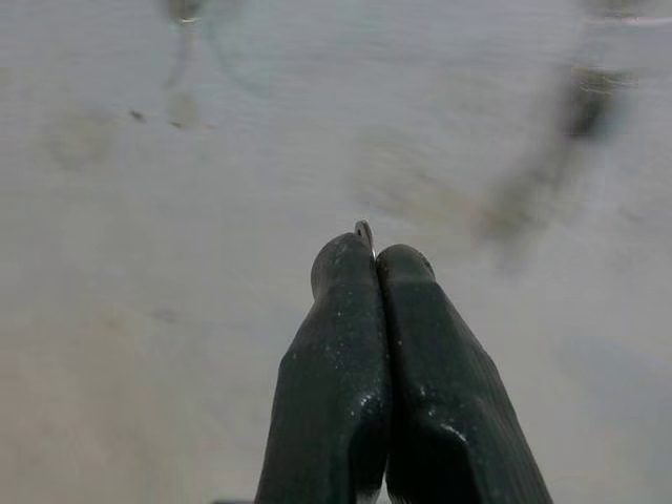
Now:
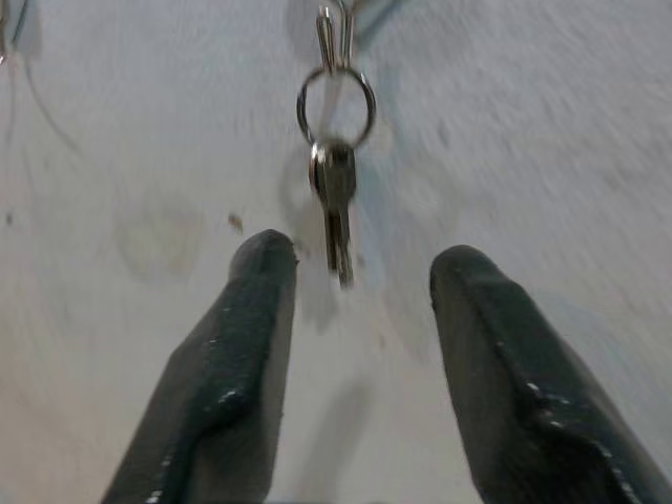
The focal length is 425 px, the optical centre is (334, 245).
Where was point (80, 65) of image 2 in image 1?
out of view
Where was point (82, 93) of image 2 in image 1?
out of view
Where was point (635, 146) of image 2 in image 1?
[260, 57]
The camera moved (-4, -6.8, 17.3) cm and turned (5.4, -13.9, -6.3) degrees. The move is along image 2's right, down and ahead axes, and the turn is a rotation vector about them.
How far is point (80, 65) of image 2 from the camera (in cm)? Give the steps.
Same point in image 1: out of view, so can't triangulate
Depth ≈ 19.0 cm
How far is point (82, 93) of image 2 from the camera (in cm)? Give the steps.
Same point in image 1: out of view, so can't triangulate
Depth ≈ 19.6 cm
